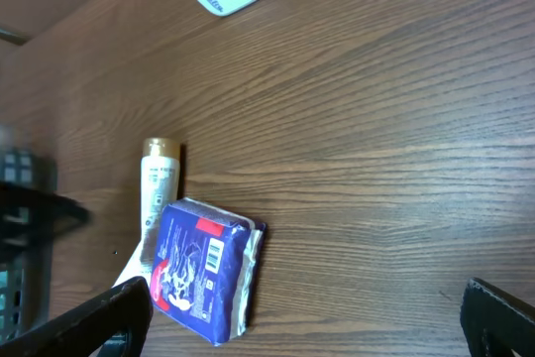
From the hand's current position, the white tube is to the left.
